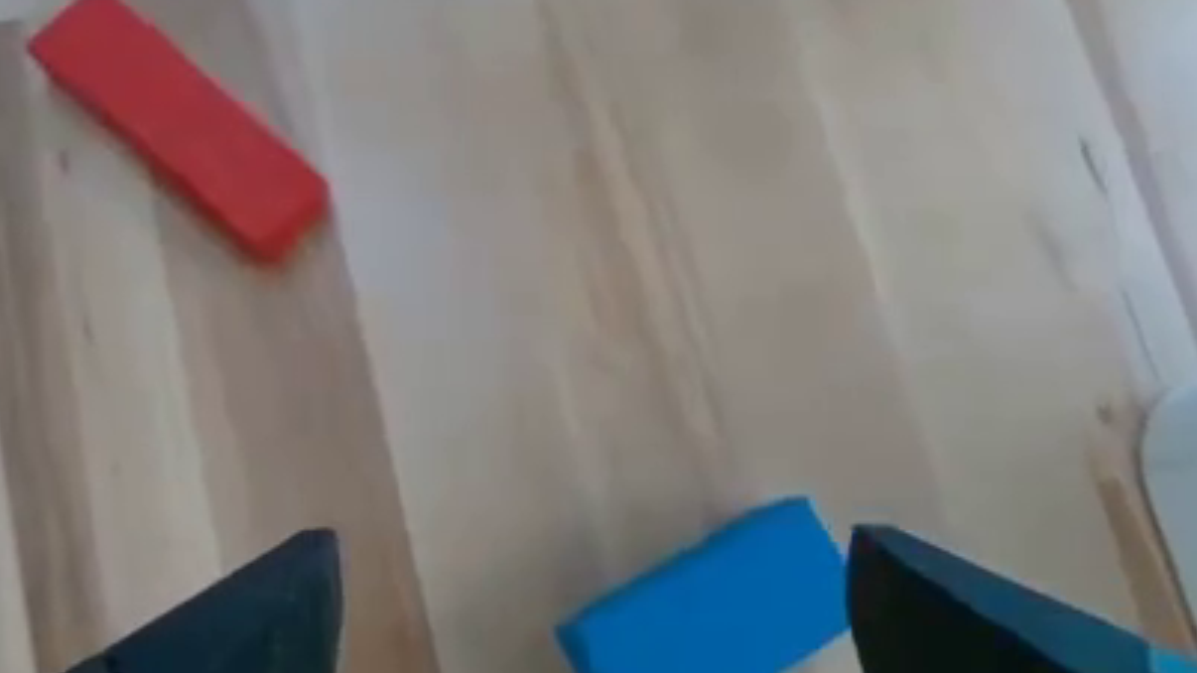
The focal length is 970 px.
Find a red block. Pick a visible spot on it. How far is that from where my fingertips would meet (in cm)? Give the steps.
Where the fingertips would meet: pixel (608, 566), depth ≈ 10.9 cm
Red block: pixel (114, 61), depth ≈ 23.0 cm
Ahead = object depth - fingertip depth = 23.0 - 10.9 = 12.1 cm
Right of the fingertips ≈ -10.7 cm
Down from the fingertips ≈ -10.0 cm
Straight-line distance = √(ahead² + right² + down²) = √(12.1² + (-10.7)² + (-10.0)²) = 19.0 cm
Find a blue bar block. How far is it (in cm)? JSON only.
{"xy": [728, 611], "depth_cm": 20.6}
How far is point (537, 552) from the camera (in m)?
0.232
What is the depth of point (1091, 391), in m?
0.258
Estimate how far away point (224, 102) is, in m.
0.232
